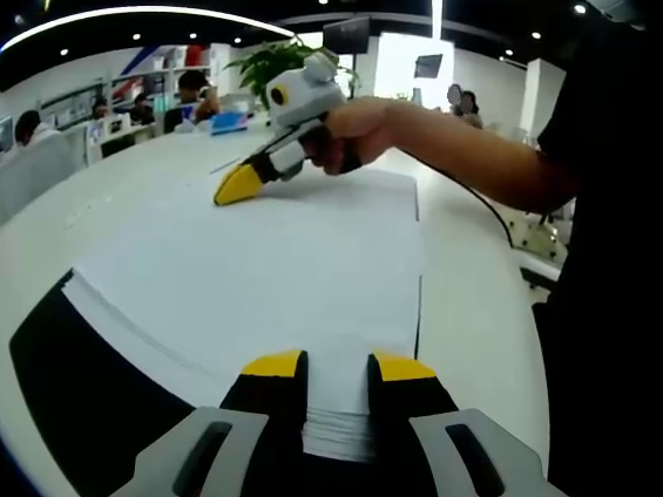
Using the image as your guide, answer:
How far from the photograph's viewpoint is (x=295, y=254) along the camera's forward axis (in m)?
0.20

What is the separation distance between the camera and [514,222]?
2.00 metres

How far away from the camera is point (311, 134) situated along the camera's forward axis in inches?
9.14

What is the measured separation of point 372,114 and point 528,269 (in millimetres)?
351

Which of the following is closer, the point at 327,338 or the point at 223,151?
the point at 327,338

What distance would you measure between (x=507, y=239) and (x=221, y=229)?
1.046ft

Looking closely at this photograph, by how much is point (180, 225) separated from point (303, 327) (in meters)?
0.18

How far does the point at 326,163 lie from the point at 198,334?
226mm

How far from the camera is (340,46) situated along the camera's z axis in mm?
1594

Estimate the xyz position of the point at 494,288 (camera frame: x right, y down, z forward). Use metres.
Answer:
(0.137, 0.034, 0.175)

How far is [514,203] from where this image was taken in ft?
0.88

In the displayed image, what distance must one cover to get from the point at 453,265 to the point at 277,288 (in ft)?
0.48

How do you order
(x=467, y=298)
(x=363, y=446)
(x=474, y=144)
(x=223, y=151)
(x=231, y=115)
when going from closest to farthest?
(x=363, y=446) < (x=467, y=298) < (x=474, y=144) < (x=223, y=151) < (x=231, y=115)

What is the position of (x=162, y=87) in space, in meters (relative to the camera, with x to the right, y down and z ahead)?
(-2.619, -2.496, 2.558)

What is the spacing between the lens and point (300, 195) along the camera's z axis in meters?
0.29

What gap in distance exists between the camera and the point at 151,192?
29.8 centimetres

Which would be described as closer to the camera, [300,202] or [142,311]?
[142,311]

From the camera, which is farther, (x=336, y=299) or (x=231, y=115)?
(x=231, y=115)

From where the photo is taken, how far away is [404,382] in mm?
82

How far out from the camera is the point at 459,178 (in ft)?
0.91

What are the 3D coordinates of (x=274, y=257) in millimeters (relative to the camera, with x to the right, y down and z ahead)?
(-45, 7, 190)

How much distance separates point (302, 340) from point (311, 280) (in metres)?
0.05

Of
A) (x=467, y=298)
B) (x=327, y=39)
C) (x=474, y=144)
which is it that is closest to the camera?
(x=467, y=298)
